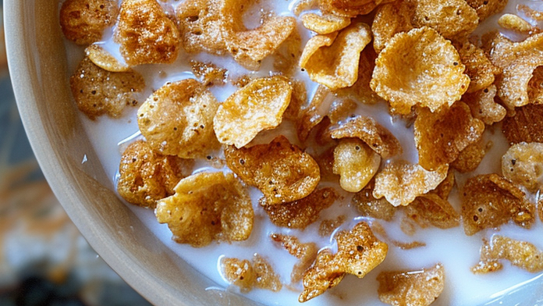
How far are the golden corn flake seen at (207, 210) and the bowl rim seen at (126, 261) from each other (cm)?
Around 2.0 cm.

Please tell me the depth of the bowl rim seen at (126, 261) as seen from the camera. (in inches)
Roughly 9.0 in from the viewpoint.

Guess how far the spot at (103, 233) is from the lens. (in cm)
Depth: 22.9 cm.

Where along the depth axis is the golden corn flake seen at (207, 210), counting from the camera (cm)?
About 23.9 cm.

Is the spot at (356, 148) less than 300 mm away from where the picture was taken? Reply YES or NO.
YES

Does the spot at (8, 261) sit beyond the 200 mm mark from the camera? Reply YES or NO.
YES

